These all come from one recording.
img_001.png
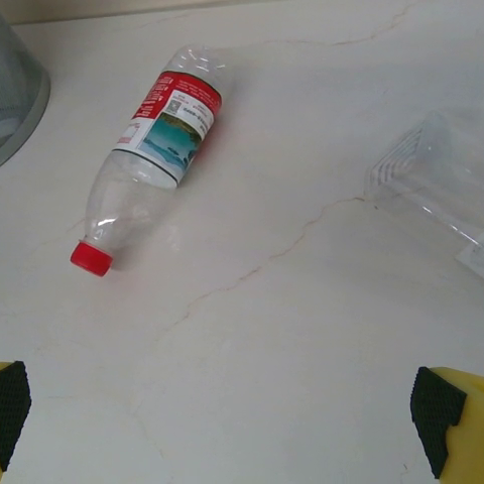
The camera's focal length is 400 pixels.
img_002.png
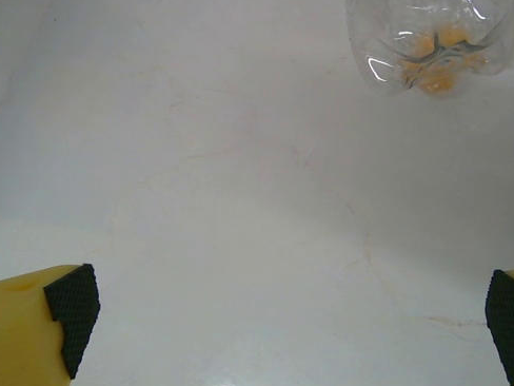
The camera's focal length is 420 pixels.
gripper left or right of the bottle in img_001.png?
right

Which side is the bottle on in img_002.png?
right

